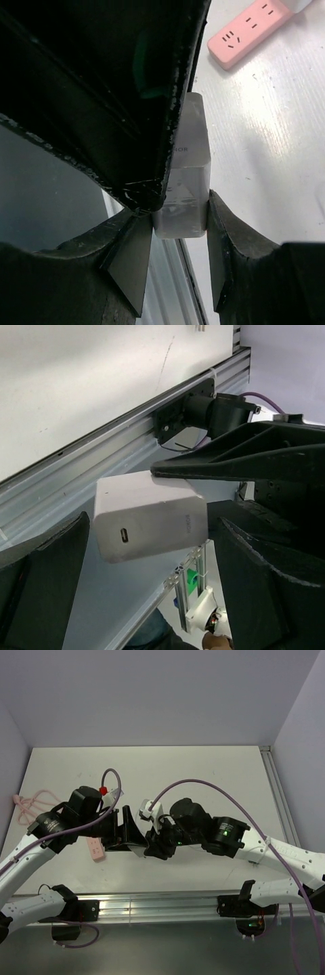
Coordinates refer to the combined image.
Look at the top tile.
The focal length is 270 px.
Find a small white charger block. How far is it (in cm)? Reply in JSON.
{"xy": [187, 147], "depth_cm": 11.3}
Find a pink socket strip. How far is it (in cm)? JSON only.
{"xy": [252, 31], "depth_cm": 36.3}
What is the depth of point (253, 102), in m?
0.379
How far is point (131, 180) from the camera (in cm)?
9.2
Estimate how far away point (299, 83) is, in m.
0.370
